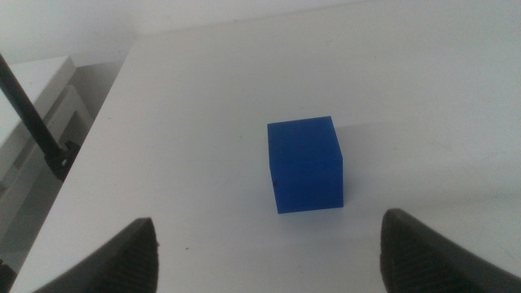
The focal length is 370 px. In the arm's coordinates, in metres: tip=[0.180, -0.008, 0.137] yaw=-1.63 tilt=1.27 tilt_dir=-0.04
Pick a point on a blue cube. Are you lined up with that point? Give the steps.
Blue cube: pixel (303, 142)
Where the gripper would land if lowered vertically: below the image
Error right in the image ~ 0.021 m
Error up in the image ~ 0.120 m
Image right, in the arm's axes = (cos(yaw), sin(yaw)) = (cos(-1.63), sin(-1.63)) = (-0.059, -0.998)
Image up, in the arm's axes = (-sin(yaw), cos(yaw)) = (0.998, -0.059)
Move = error right * image right + error up * image up = 0.021 * (-0.059, -0.998) + 0.120 * (0.998, -0.059) = (0.119, -0.028) m
Target = tip + move = (0.180, -0.008) + (0.119, -0.028) = (0.299, -0.036) m
Length of the move = sqrt(0.119**2 + (-0.028)**2) = 0.122 m
Lined up (within 0.02 m)? 0.122 >= 0.02, so no
